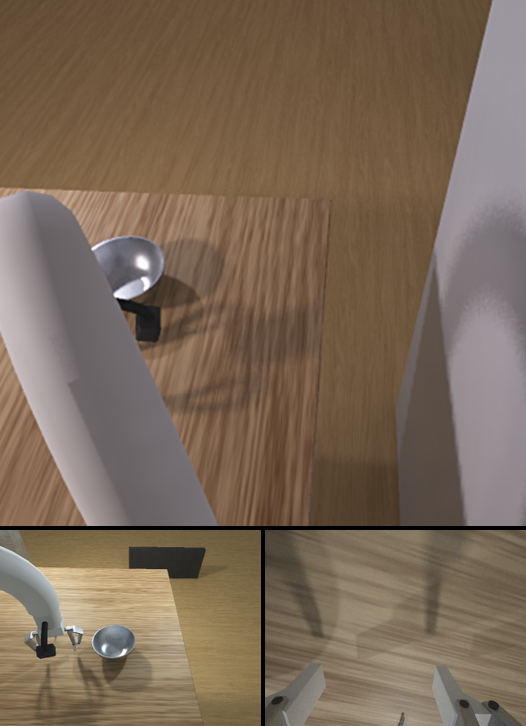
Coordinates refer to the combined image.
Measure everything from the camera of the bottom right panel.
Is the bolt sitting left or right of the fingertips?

right

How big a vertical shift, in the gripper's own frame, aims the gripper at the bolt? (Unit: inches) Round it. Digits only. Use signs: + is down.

3

